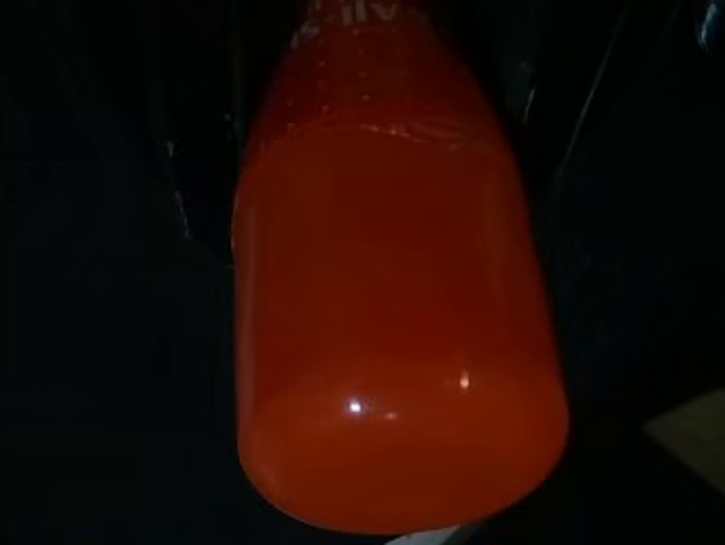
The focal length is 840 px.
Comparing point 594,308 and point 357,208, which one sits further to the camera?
point 594,308

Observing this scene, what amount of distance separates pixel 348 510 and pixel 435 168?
2.9cm

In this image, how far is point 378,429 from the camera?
63mm

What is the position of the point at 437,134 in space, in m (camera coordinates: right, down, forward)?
(0.006, -0.011, 0.071)

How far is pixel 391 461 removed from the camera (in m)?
0.07

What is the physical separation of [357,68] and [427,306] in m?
0.02

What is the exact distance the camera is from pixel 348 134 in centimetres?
7.0

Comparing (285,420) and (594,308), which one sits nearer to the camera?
(285,420)

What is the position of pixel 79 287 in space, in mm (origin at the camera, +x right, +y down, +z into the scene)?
(-230, 12, 669)

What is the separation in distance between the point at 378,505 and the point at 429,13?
0.04 m

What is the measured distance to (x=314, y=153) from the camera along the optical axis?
7.0cm

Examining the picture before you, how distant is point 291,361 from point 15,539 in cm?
74.9

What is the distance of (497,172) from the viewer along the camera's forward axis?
0.239 feet

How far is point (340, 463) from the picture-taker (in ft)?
0.21

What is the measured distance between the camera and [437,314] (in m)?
0.07

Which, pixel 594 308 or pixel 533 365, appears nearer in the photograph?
pixel 533 365

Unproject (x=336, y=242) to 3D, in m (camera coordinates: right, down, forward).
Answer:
(-0.002, -0.002, 0.067)

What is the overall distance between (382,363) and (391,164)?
0.64 inches

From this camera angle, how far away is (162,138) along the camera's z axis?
7.3 cm

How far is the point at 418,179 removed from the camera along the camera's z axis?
0.07m
